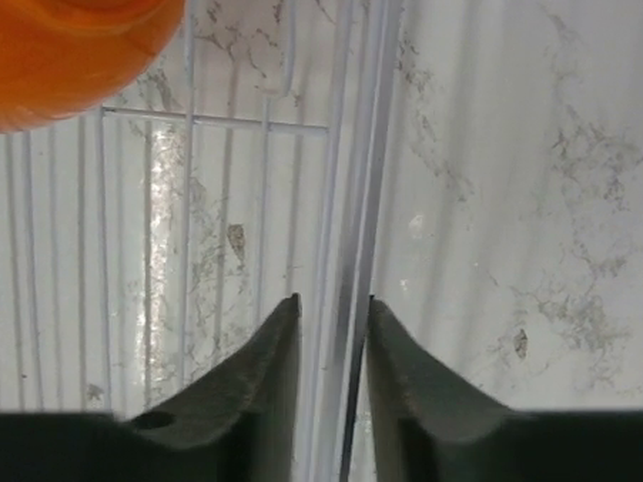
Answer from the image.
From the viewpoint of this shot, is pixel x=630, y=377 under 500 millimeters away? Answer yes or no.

Yes.

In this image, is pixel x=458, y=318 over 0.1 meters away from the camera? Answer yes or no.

Yes.

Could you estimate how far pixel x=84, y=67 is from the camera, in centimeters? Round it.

14 centimeters.

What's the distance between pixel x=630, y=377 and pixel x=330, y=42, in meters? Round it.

0.19 meters.

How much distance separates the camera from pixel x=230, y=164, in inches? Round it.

9 inches.

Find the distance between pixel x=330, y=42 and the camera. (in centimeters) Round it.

21 centimeters.

